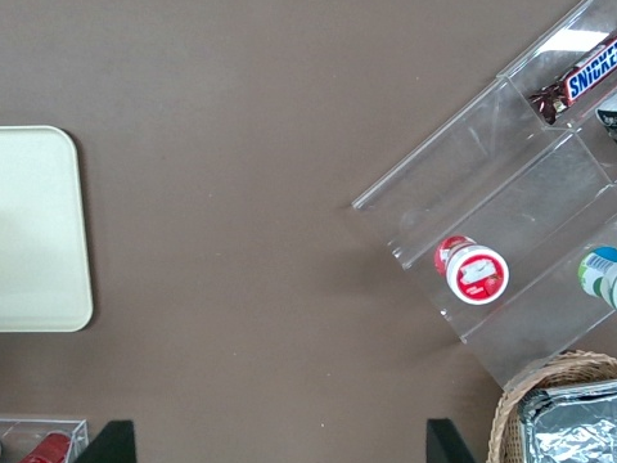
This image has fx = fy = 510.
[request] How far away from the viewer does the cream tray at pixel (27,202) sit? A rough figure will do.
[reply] about 61 centimeters
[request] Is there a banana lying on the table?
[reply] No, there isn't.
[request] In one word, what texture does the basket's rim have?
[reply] Woven
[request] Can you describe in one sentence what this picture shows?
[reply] A brownish-grey tabletop seen from above holds a pale tray on the left, a clear plastic rack with a candy bar and small containers on the right, and a wicker basket with a shiny foil-like item at the bottom right.
